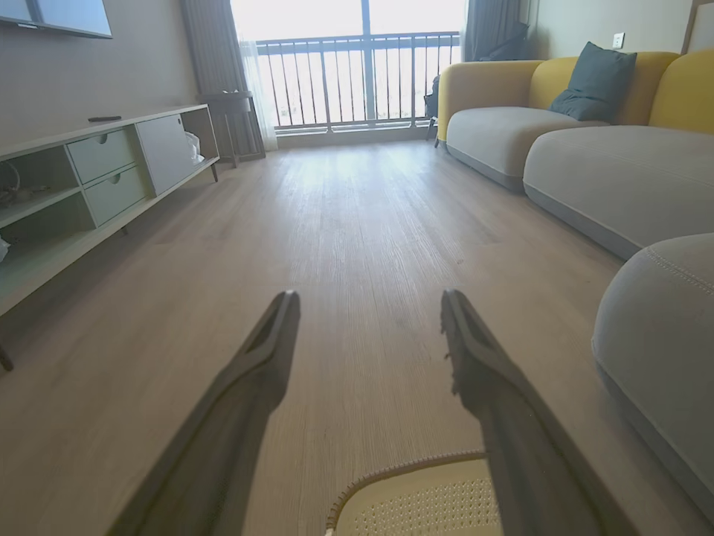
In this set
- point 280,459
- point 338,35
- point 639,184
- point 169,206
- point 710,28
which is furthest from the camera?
point 338,35

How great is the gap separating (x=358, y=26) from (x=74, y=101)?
8.027 ft

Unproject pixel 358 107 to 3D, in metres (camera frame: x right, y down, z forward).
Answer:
(0.017, -1.562, 3.510)

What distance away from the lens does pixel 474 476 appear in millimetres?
479

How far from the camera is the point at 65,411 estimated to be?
0.811 meters

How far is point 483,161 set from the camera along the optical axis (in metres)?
2.020

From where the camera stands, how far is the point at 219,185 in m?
2.418

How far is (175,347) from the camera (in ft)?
3.169

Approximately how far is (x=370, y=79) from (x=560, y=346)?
127.81 inches

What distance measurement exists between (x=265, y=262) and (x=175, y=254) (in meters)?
0.412

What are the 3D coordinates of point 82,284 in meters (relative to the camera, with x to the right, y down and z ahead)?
(-0.977, 0.057, 1.343)

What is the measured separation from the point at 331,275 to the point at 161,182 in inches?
39.50

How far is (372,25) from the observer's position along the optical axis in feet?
10.458

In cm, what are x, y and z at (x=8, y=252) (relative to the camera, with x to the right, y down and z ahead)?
(-106.8, -4.7, 114.5)

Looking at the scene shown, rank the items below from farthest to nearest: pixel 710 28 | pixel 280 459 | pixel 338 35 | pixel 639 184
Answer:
1. pixel 338 35
2. pixel 710 28
3. pixel 639 184
4. pixel 280 459

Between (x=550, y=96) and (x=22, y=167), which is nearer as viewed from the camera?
(x=22, y=167)

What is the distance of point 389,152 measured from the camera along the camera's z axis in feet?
9.627

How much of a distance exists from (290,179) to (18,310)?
1.564 meters

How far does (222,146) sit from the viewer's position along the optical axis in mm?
2974

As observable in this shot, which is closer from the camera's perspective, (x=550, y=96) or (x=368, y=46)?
(x=550, y=96)

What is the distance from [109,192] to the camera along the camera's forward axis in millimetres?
1356

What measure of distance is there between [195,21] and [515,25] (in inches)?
102.55

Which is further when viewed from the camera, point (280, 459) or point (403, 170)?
point (403, 170)
